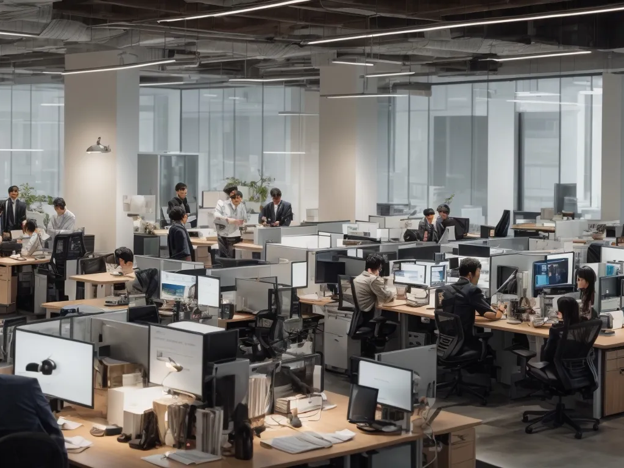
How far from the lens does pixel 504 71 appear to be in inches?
686

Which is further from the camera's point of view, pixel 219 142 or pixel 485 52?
pixel 219 142

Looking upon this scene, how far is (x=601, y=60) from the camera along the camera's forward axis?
16.1m

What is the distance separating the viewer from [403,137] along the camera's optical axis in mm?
23008

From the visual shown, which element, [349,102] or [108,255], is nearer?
[108,255]

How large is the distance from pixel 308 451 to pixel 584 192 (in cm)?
1579

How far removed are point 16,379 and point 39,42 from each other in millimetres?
10674

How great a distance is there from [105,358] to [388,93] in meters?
11.1

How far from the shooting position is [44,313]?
13.0 metres

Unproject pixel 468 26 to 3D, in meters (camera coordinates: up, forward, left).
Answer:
(2.66, 14.09, -2.01)

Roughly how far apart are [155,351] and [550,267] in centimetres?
560

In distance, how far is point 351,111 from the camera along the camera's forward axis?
60.9 feet

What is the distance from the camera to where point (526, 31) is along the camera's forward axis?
48.6ft

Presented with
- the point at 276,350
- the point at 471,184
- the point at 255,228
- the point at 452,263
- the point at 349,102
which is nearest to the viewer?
the point at 276,350

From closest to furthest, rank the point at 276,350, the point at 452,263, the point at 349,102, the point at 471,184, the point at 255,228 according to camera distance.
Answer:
the point at 276,350, the point at 452,263, the point at 255,228, the point at 349,102, the point at 471,184

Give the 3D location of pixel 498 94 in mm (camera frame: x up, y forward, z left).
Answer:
(2696, 21282, -3605)

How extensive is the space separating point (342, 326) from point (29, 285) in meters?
5.22

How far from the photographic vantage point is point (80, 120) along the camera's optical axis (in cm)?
1617

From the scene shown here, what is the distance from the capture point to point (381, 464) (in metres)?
5.79

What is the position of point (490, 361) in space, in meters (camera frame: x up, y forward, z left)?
(-1.10, 9.51, -1.54)

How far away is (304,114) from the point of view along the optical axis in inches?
883

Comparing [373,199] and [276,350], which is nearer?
[276,350]

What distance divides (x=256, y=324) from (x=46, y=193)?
14.6 meters
